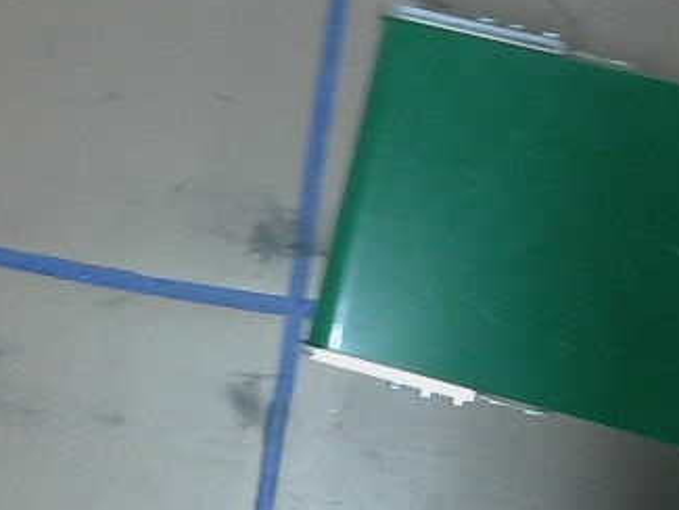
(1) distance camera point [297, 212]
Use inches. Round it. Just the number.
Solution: 20
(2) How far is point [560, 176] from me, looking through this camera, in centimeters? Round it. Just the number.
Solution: 42
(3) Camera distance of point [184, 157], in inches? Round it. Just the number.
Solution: 20
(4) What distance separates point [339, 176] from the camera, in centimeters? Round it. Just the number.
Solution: 50
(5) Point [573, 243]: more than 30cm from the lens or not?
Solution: Yes
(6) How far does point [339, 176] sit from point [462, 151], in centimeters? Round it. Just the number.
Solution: 9
